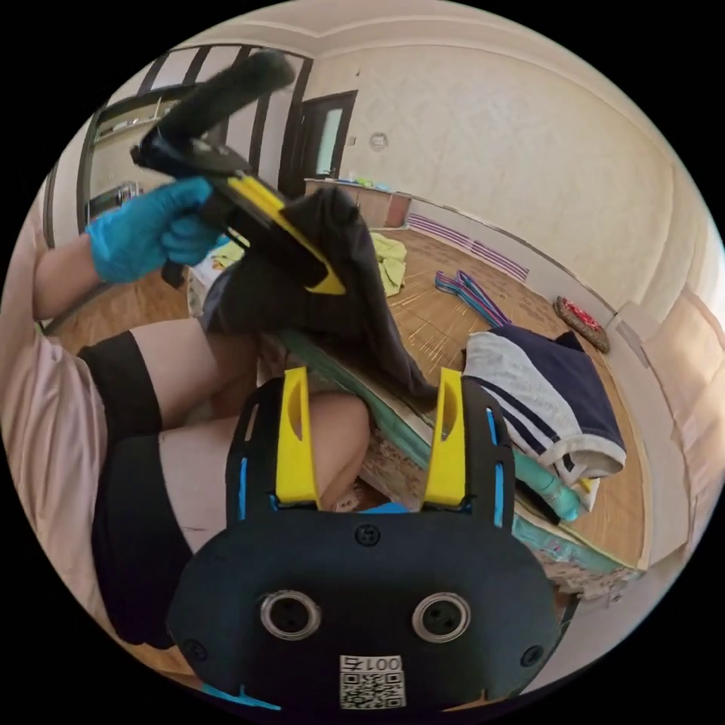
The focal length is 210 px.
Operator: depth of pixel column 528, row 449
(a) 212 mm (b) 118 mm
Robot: a
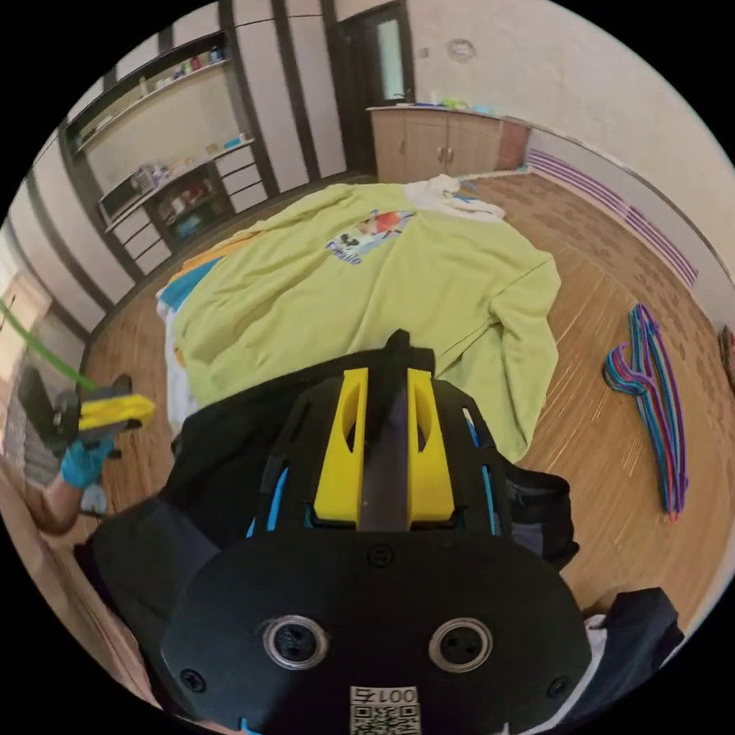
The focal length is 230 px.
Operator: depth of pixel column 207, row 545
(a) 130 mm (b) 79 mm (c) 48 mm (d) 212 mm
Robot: d
